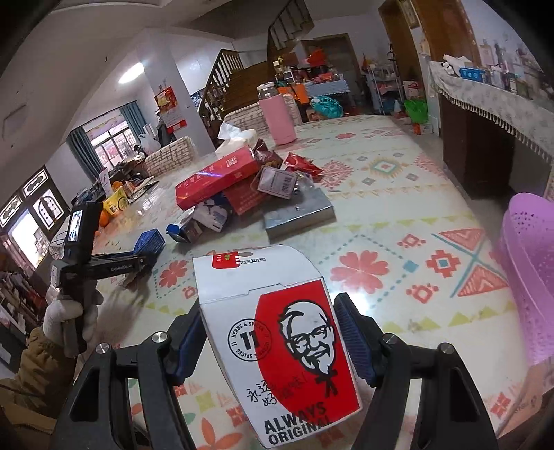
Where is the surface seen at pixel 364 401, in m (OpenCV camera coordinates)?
(0.061, 0.109, 0.102)

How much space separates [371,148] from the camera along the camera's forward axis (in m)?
0.374

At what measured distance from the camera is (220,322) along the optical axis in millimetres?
80

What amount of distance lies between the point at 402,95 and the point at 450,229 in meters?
4.004

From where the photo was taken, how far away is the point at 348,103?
2481 mm

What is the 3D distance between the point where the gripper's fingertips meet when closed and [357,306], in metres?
0.078

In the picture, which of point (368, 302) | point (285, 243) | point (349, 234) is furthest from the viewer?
point (285, 243)

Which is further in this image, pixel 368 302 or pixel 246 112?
pixel 246 112

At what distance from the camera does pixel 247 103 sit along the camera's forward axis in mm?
3344

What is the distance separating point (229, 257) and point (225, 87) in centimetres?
474.7

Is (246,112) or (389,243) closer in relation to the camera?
(389,243)

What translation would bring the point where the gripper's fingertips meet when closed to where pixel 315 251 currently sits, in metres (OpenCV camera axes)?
(0.044, -0.023, 0.095)

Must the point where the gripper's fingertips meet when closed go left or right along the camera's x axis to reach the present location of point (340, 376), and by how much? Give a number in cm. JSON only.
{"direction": "right", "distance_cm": 2.8}

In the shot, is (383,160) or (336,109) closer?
(383,160)

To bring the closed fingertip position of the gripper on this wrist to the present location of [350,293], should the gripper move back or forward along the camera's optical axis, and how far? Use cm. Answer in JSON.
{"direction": "forward", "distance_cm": 4.3}

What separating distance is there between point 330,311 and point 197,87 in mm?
5179

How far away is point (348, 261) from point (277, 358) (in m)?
0.145

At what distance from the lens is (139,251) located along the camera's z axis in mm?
304

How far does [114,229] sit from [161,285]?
542 mm

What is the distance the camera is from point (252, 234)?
287 millimetres

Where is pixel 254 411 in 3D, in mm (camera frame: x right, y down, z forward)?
(-8, 69, 64)

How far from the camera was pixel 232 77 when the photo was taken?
3.457 metres

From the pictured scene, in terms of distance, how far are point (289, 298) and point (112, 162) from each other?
6.844 metres

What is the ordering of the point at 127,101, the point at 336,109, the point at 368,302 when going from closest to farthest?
1. the point at 368,302
2. the point at 336,109
3. the point at 127,101

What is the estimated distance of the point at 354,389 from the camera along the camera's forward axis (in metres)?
0.073

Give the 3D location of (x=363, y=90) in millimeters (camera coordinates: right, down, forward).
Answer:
(1878, -3108, 3369)

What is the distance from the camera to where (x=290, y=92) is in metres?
2.293
